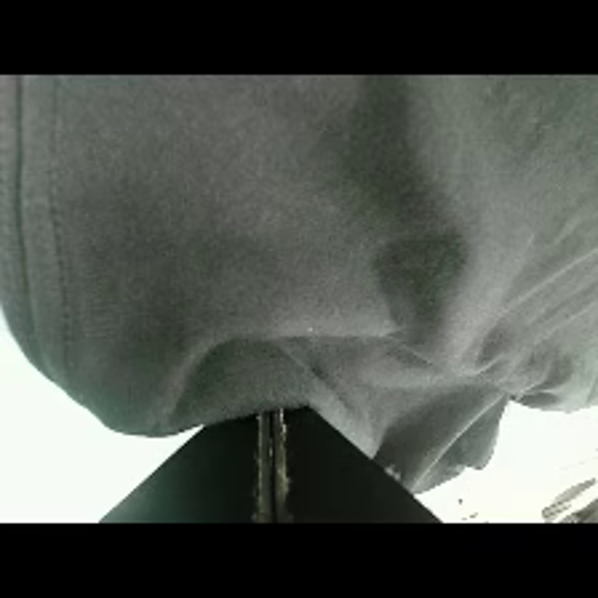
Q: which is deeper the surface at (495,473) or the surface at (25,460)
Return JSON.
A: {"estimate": "surface at (495,473)"}
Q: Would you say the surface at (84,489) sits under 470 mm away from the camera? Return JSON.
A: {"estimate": true}
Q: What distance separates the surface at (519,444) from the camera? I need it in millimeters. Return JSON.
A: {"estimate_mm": 408}
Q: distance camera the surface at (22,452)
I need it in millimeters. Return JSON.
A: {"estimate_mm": 172}
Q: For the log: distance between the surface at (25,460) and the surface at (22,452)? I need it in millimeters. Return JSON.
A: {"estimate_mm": 4}
